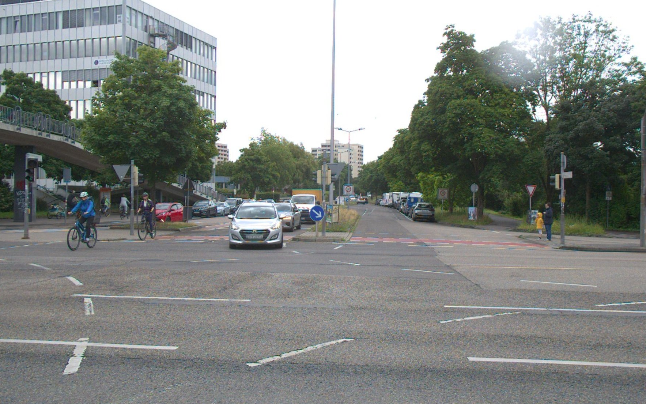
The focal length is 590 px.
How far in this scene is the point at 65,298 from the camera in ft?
28.3

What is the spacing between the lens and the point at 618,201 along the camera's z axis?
39025 mm

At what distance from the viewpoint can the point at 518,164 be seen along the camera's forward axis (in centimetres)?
4515

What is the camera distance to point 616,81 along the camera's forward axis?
137 ft

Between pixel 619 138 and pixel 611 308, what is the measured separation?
33.0 m

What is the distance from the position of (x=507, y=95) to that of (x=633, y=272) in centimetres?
3242

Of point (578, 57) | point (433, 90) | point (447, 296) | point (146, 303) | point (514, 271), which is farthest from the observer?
point (433, 90)

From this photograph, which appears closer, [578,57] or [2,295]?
[2,295]

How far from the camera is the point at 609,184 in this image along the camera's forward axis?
128 feet

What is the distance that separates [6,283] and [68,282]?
106 centimetres

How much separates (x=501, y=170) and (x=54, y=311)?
38182mm

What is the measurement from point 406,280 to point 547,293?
258 cm

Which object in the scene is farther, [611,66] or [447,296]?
[611,66]

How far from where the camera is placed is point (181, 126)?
30.3 metres

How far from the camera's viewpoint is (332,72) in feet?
101

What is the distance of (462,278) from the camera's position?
11313mm

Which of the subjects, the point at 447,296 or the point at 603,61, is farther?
the point at 603,61

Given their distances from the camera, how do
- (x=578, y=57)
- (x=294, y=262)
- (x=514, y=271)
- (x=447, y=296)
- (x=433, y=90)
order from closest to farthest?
(x=447, y=296), (x=514, y=271), (x=294, y=262), (x=578, y=57), (x=433, y=90)

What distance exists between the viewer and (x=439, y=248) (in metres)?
19.3

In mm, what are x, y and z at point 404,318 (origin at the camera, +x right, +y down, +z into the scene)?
(1003, 1362, 7269)

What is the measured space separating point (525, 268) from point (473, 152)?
30006 millimetres

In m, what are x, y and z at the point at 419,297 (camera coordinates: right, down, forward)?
(1.47, 1.38, 8.95)

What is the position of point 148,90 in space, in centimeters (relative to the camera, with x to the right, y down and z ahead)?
(-908, -551, 3082)
